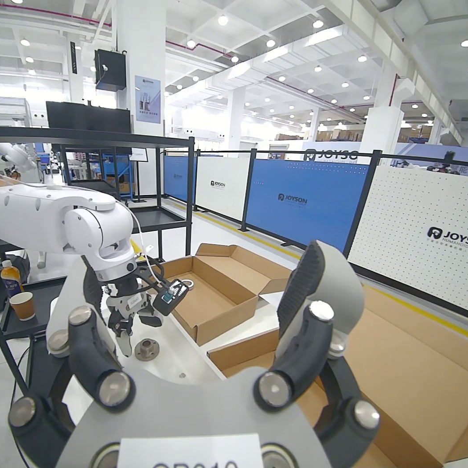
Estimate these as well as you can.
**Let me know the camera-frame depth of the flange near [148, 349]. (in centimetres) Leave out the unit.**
43.7

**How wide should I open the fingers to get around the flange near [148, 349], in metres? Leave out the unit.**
0.052

